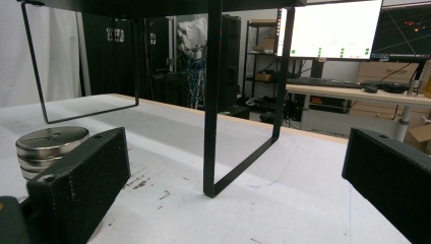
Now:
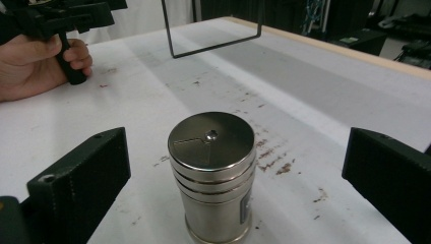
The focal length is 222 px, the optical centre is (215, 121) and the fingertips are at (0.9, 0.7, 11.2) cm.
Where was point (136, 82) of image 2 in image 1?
out of view
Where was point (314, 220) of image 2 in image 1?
[158, 209]
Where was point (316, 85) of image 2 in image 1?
[177, 133]
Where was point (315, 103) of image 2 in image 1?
[173, 143]
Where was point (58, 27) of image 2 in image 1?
out of view
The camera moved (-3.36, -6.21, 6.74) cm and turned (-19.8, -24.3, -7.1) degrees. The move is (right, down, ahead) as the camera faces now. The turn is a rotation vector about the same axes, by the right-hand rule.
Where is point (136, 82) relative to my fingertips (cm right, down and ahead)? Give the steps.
Match in image 1: out of view, so can't triangulate
Depth by eye: about 32.4 cm
Right of the camera = (x - centre x) * depth / focal length = (136 - 215) * 32.4 / 222 = -11.5 cm
Down from the camera = (y - centre y) * depth / focal length = (82 - 121) * 32.4 / 222 = -5.7 cm
From the fingertips = (right, down, depth) - fingertips = (-11.5, -5.7, 32.4) - (0.9, 0.7, 11.2) = (-12.4, -6.4, 21.2) cm
Between the fingers? no
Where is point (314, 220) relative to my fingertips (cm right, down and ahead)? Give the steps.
Match in image 1: (158, 209)
Lens distortion: small
Corrected for the turn = (158, 209) rotated by (19.8, 24.3, 7.1) degrees = (250, 125)
Shift in y = 125 - 220 = -95 px
Pixels from centre = 125 - 121 = 4 px
Depth = (focal length * move down - pixels from centre * move ahead) / shift = (222 * (-6.21) - 4 * 6.74) / (-95) = (-1378.62 - 26.96) / (-95) = -1405.58 / (-95) = 14.8 cm
Right of the camera = (x - centre x) * depth / focal length = (314 - 215) * 14.8 / 222 = 6.6 cm
Down from the camera = (y - centre y) * depth / focal length = (220 - 121) * 14.8 / 222 = 6.6 cm
From the fingertips = (right, down, depth) - fingertips = (6.6, 6.6, 14.8) - (0.9, 0.7, 11.2) = (5.7, 5.9, 3.6) cm
Between the fingers? no
